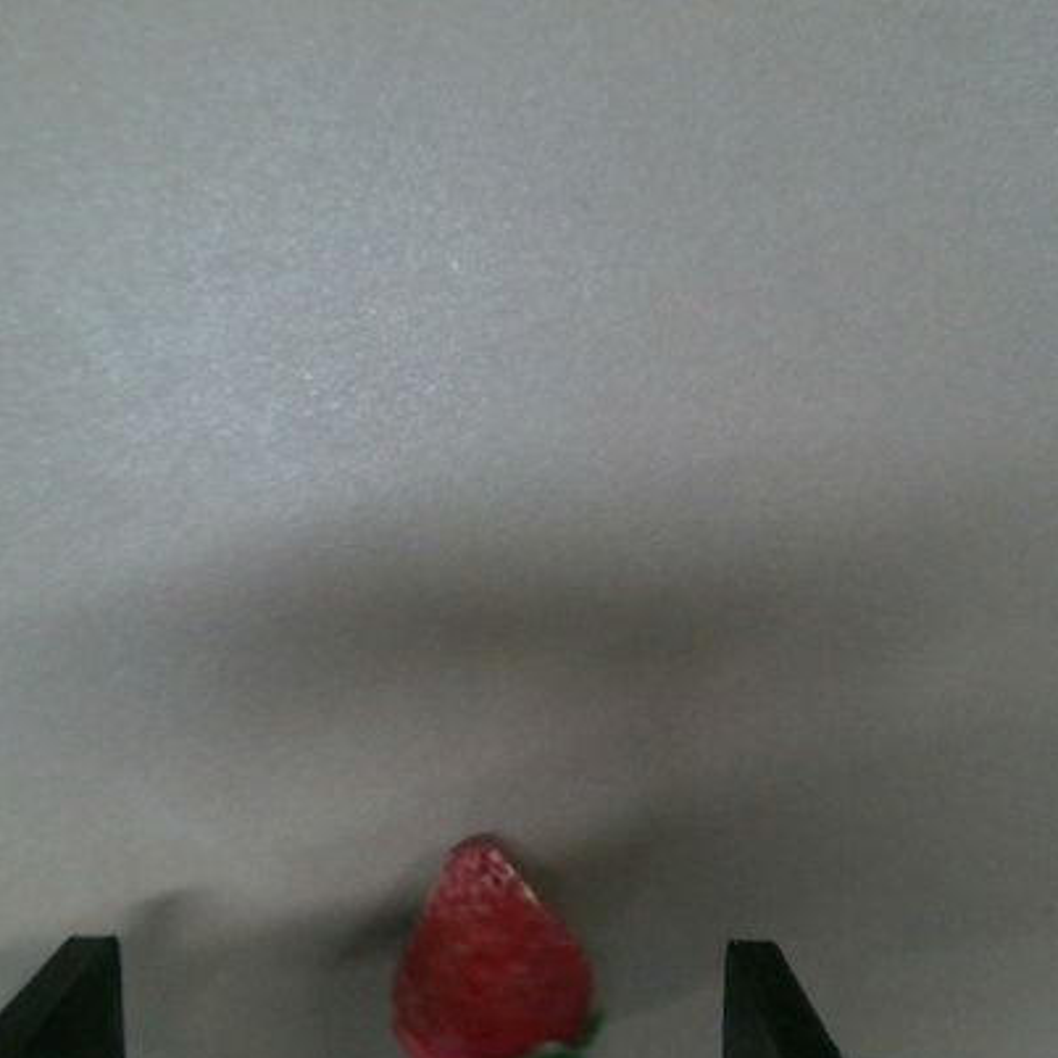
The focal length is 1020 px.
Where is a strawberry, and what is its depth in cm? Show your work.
Pixel: (496, 1025)
Edge pixels: (408, 943), (594, 1036)
Size in the image = √((594 − 408)² + (1036 − 943)²) = 208 px
Physical size ≈ 3.0 cm
Depth = focal length × physical size / size in the image = 1020 × 3.0 / 208 = 14.7 cm
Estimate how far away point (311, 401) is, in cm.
15.5
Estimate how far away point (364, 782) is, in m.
0.160
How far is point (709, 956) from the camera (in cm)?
16.5
